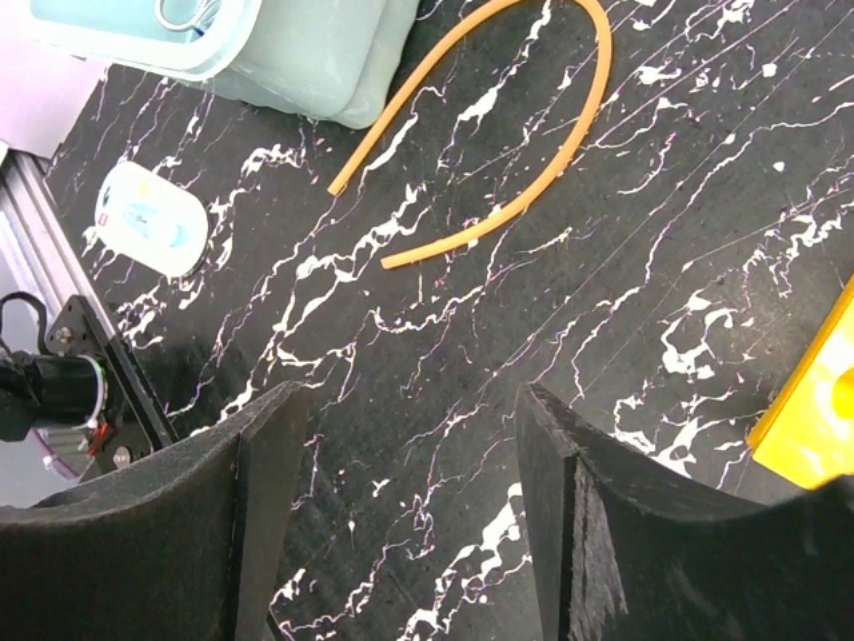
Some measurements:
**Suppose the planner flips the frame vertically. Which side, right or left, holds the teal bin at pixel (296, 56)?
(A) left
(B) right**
A

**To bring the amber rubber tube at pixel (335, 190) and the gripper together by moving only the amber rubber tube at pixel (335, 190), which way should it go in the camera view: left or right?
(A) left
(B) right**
B

